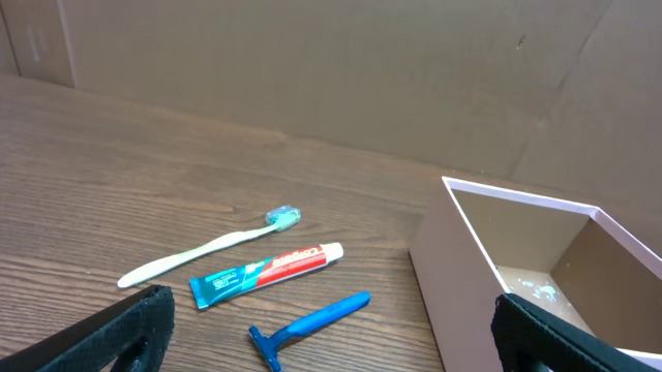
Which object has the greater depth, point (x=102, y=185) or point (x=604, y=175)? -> Point (x=604, y=175).
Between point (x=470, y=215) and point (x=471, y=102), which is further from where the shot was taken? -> Point (x=471, y=102).
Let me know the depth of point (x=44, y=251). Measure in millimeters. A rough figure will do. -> 284 millimeters.
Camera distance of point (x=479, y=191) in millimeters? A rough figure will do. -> 342 millimeters.
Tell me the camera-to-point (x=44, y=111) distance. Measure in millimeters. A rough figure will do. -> 488 millimeters.
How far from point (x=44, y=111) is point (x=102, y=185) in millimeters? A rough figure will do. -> 228 millimeters.
